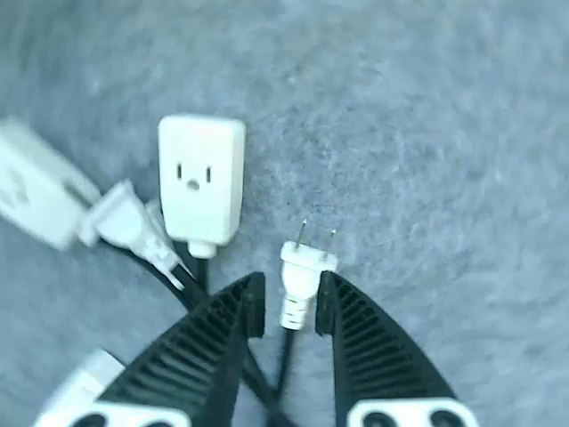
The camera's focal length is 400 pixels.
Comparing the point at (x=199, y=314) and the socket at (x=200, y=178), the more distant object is the socket at (x=200, y=178).
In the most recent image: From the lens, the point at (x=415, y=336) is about 179 millimeters away.
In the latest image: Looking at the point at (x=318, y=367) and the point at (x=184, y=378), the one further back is the point at (x=318, y=367).
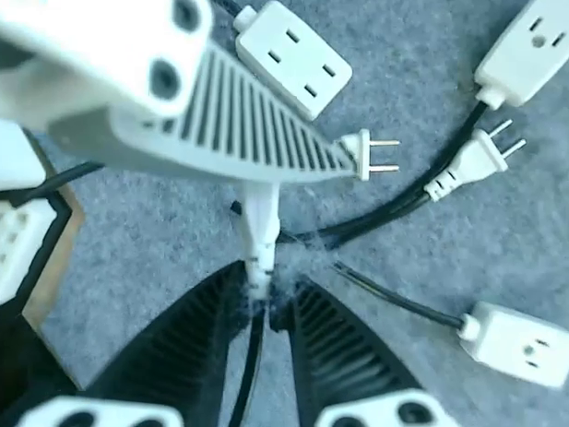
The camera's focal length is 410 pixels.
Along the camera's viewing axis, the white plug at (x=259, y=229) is 116 millimeters out.
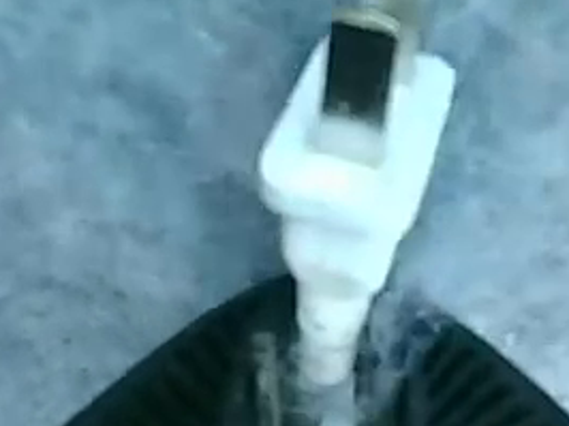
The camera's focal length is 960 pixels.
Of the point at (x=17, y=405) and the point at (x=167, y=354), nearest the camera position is the point at (x=167, y=354).
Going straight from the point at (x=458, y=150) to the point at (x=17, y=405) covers 71 millimeters.
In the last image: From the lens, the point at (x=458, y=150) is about 103 millimeters away.
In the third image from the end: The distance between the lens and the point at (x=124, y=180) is 183 millimeters.
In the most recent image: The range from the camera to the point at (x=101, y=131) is 108 millimeters.
